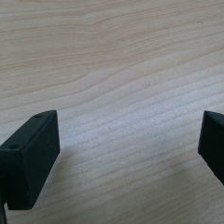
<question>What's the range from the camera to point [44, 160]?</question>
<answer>About 78 mm</answer>
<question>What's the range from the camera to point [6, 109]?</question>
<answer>About 122 mm</answer>
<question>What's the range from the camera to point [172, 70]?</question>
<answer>About 145 mm</answer>
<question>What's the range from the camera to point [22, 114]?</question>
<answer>About 122 mm</answer>
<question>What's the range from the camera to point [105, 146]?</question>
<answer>About 115 mm</answer>
